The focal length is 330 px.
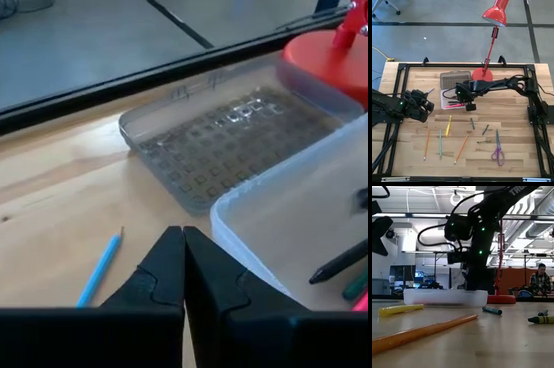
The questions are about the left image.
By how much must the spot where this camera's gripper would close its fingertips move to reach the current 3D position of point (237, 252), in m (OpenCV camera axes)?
(0.034, 0.026, 0.113)

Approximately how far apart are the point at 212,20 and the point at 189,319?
118.07 inches

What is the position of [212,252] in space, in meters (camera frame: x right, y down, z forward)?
(0.007, 0.017, 0.084)

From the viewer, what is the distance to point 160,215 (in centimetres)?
28.1

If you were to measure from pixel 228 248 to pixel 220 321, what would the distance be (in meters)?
0.167

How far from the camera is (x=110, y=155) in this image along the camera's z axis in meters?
0.327

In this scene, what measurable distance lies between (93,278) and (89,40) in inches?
101.93

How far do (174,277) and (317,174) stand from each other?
0.268 m

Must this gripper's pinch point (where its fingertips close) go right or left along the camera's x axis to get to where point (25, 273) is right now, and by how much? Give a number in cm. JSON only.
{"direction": "left", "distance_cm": 11.9}

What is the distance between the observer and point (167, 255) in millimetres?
81

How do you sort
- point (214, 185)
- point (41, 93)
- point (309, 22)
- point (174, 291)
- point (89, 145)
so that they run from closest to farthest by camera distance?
point (174, 291) → point (214, 185) → point (89, 145) → point (309, 22) → point (41, 93)

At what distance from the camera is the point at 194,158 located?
32.2 cm

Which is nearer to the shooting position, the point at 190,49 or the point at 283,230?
the point at 283,230

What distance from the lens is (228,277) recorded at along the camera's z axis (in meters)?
0.071

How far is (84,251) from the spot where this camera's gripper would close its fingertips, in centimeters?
16.6

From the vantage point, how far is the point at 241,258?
0.221 meters

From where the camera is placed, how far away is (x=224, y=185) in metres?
0.301

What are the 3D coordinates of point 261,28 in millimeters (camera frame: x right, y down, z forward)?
(606, -1237, 2685)

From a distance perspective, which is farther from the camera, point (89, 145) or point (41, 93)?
point (41, 93)

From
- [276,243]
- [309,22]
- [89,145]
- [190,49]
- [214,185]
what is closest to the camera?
[276,243]

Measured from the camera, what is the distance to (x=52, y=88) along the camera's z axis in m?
2.017

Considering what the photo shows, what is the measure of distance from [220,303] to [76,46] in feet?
8.770

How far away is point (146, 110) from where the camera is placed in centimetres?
33.0

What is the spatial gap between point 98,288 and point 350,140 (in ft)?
0.834

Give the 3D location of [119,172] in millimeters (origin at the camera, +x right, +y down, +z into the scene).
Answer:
(-61, -11, 311)

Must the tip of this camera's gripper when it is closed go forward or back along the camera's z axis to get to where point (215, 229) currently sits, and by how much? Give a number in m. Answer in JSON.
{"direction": "forward", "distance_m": 0.126}

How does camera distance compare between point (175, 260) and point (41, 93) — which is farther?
point (41, 93)
